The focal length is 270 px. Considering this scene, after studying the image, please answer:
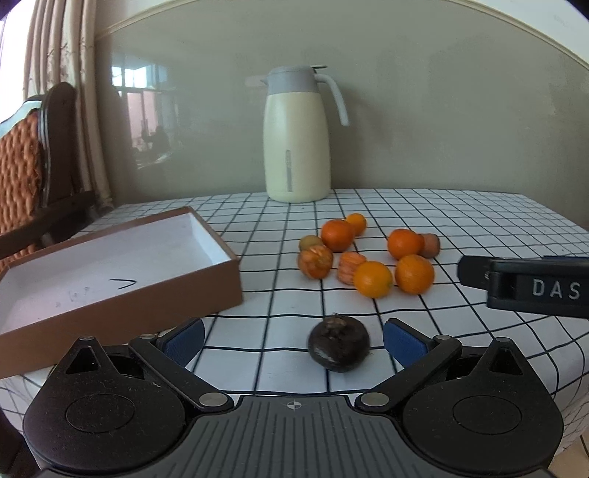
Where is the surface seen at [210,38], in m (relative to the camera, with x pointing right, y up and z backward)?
(-0.204, 0.528, -0.493)

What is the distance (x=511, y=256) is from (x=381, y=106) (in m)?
0.449

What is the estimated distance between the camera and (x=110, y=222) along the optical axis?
0.518 m

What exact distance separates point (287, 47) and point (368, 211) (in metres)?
0.433

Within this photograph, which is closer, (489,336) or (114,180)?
(489,336)

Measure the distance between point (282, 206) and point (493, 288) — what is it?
0.456 meters

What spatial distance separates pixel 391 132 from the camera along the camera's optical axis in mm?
581

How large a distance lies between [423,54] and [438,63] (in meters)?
0.043

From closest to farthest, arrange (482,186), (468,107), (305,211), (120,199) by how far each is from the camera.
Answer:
(305,211)
(468,107)
(482,186)
(120,199)

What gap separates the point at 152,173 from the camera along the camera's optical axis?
0.648m

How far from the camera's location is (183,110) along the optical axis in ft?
1.892

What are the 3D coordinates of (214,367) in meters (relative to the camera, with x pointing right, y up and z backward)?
(-0.057, -0.082, -0.181)

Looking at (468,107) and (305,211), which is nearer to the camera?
(305,211)

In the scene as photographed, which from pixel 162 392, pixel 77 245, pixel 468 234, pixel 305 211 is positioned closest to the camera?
pixel 162 392

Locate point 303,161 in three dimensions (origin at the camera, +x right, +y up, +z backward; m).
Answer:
(0.018, 0.171, -0.490)

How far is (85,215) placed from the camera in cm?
59.7

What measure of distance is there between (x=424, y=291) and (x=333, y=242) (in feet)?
0.409

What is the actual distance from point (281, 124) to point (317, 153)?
0.287 ft

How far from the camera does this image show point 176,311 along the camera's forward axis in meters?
0.216

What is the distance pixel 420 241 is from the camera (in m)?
0.290

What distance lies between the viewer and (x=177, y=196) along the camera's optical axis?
0.673 metres

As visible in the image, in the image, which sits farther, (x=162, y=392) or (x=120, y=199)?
(x=120, y=199)

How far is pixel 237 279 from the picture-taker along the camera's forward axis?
23.7 cm
